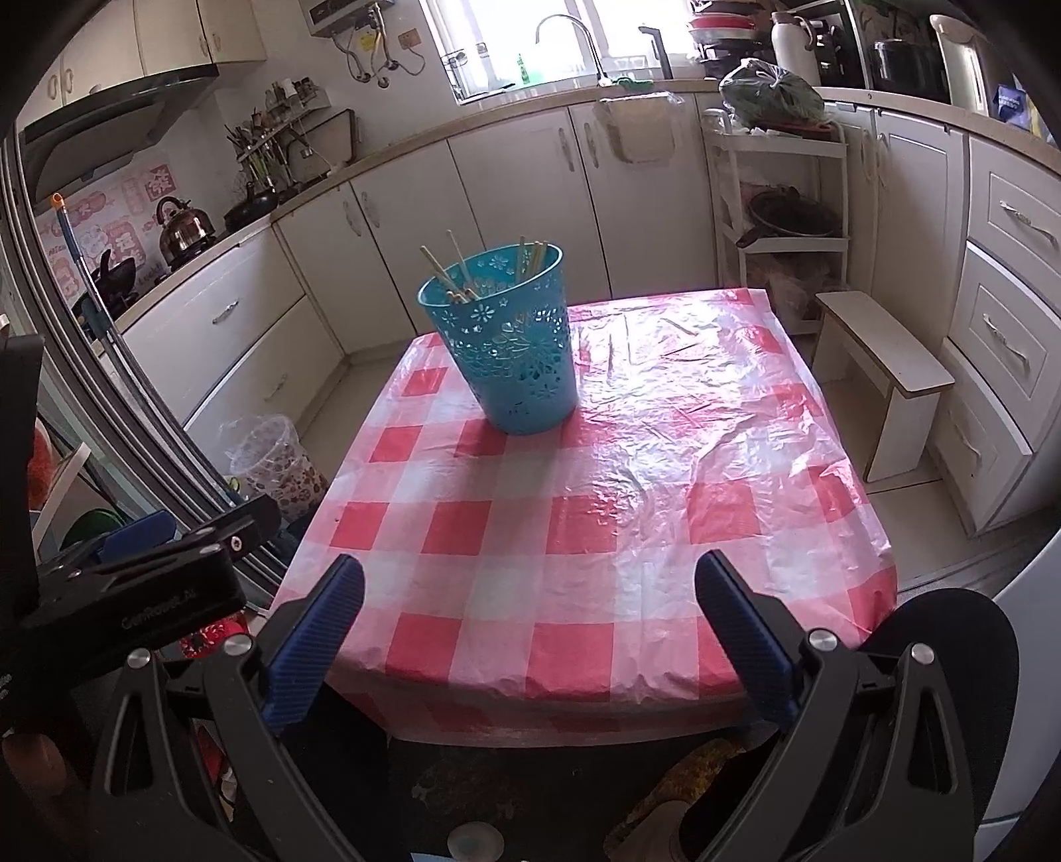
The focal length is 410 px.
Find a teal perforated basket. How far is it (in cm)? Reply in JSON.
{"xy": [506, 339], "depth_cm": 32.7}
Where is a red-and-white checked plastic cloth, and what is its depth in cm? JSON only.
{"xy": [532, 609], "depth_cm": 27.4}
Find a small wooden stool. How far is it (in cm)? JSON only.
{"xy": [860, 330], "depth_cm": 62.3}
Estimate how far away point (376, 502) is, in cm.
39.5
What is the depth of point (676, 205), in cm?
102.8
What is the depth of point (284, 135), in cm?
120.0
